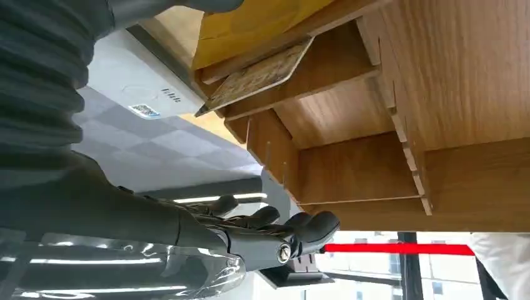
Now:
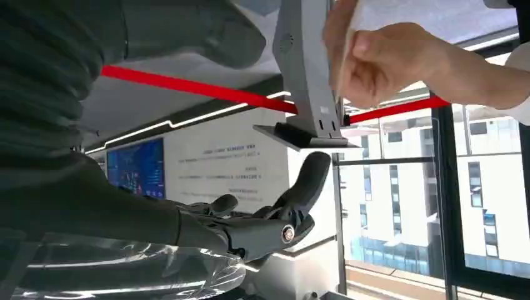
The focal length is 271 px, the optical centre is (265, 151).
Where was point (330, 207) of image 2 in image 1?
out of view
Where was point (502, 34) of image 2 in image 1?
hidden
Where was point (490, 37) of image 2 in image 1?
hidden
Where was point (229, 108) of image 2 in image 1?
[204, 198]
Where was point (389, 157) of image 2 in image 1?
[357, 272]
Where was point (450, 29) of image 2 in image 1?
hidden
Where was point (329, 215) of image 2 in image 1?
out of view
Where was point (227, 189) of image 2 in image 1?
hidden
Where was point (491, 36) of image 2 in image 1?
hidden
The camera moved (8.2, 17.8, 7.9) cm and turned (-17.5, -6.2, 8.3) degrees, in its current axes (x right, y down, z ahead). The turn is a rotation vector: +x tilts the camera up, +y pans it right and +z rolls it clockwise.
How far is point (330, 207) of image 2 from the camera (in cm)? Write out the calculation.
Same point in image 1: out of view, so can't triangulate
Estimated depth ~ 362.7 cm
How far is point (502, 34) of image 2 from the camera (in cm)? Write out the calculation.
Same point in image 1: hidden, so can't triangulate
Estimated depth ~ 241.3 cm
